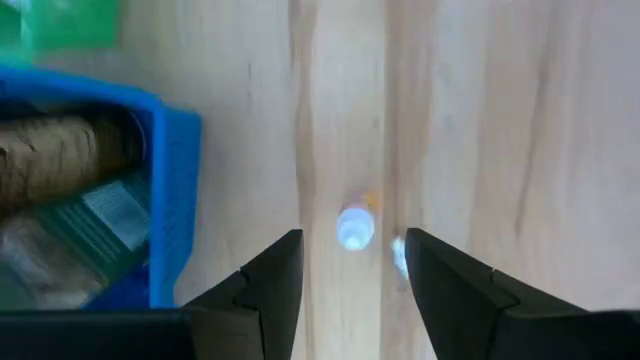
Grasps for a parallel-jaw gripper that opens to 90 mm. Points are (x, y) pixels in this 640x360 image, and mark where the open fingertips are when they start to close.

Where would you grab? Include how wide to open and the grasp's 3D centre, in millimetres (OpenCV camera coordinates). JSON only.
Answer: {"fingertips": [[322, 209], [392, 216]], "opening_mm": 38, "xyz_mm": [18, 16, 176]}

